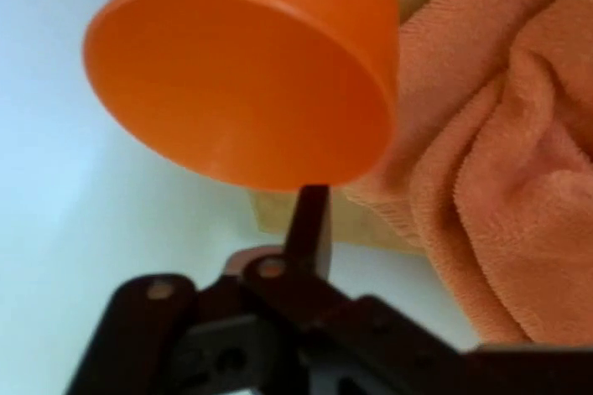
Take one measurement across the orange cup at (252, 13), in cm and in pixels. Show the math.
Actual size: about 7.1 cm
Edge pixels: (98, 13), (397, 13)
Size in the image = 397 - 98 = 299 px
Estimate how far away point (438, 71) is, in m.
0.235
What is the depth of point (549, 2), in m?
0.204
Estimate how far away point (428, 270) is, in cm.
41.1
